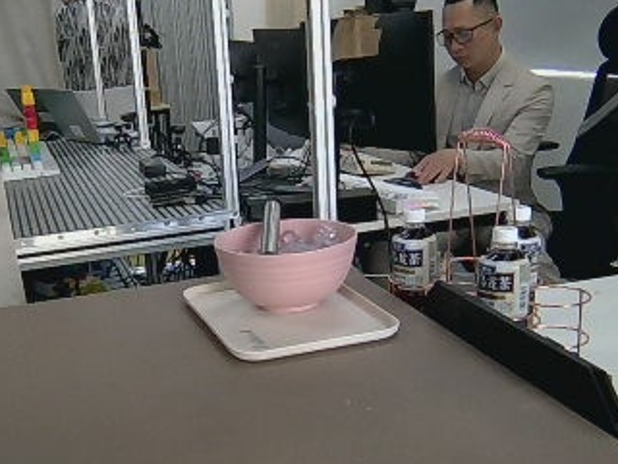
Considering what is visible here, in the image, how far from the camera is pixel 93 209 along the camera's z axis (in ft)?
7.291

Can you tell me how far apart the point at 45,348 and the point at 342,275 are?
412 mm

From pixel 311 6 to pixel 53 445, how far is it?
2.638 ft

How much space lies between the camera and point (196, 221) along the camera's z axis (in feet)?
6.664

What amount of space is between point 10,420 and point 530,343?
0.563 meters

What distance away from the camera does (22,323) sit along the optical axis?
1235 mm

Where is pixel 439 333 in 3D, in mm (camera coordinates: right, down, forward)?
(159, 126, 1124)

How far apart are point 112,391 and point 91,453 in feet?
0.496

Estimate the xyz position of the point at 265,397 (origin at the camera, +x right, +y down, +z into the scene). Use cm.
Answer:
(-4.6, 17.8, 95.6)

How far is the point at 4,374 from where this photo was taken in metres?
1.055

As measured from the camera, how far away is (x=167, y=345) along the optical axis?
1128 millimetres

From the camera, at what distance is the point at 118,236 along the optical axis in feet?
6.459

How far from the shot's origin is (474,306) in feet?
3.575

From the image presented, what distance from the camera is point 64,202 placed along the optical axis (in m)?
2.327

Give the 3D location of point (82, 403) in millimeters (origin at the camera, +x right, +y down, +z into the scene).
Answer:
(-251, 190, 962)

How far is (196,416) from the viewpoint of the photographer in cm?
91.3

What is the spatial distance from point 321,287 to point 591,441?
453 mm
